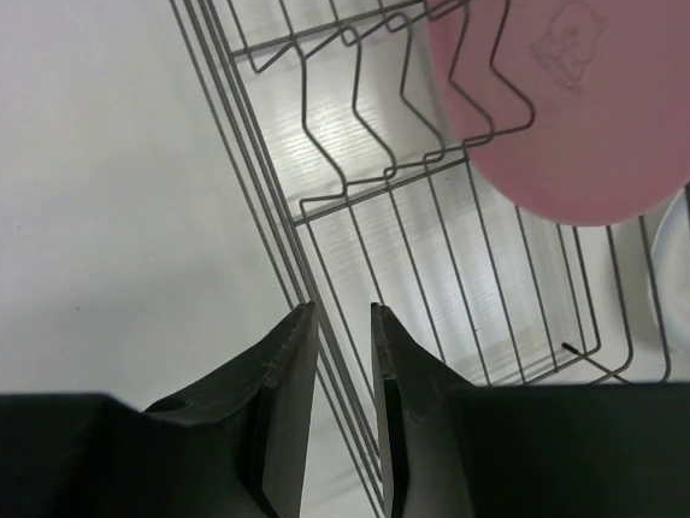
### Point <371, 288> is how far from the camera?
351 millimeters

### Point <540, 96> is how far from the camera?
265 millimeters

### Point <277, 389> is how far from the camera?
88 millimeters

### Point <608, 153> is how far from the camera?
235 millimeters

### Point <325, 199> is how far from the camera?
329 millimeters

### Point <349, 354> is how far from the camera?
357 millimeters

